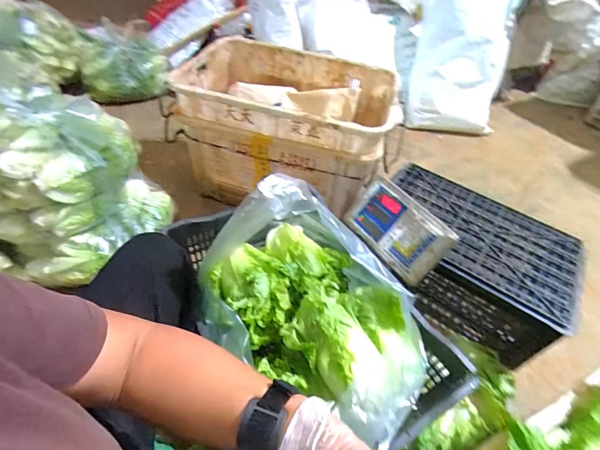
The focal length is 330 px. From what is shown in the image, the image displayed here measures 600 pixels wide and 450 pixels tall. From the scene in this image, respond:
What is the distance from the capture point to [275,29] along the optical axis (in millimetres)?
1603

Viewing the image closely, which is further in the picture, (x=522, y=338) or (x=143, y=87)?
(x=143, y=87)

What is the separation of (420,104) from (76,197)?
1.670m

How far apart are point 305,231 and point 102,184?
0.555m

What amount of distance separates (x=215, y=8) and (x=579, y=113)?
7.842ft

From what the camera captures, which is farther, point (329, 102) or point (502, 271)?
point (329, 102)

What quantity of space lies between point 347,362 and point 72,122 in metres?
0.897

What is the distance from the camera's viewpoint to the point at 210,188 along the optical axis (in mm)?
1231

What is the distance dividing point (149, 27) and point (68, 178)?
1.801 metres

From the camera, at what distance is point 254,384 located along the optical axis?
31.0 cm

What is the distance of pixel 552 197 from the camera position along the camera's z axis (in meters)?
1.463

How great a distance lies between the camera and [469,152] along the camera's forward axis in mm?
1648

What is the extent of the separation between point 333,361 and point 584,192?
159.2 centimetres

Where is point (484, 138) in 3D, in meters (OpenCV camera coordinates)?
(0.986, -0.462, 1.763)

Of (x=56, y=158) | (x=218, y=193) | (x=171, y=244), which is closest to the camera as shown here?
(x=171, y=244)

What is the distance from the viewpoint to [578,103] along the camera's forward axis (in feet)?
7.085

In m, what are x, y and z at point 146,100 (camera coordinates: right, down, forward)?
(-0.730, -0.591, 1.573)

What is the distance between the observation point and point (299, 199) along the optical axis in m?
0.499

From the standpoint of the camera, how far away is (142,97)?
1.581 m

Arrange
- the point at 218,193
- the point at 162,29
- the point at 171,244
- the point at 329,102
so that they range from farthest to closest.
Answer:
the point at 162,29
the point at 218,193
the point at 329,102
the point at 171,244

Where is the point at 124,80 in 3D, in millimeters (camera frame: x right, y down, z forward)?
(-840, -692, 1585)

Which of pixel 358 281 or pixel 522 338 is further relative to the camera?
pixel 522 338

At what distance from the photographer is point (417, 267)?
28.54 inches
